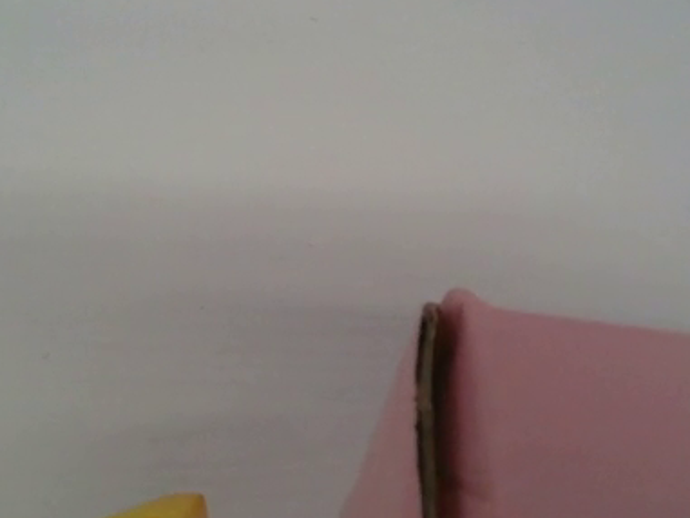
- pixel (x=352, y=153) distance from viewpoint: 21.4 cm
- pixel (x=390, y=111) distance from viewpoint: 22.8 cm
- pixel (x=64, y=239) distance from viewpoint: 17.9 cm
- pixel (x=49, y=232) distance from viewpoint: 17.9 cm
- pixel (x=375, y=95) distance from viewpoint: 23.1 cm
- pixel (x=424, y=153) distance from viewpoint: 21.9 cm
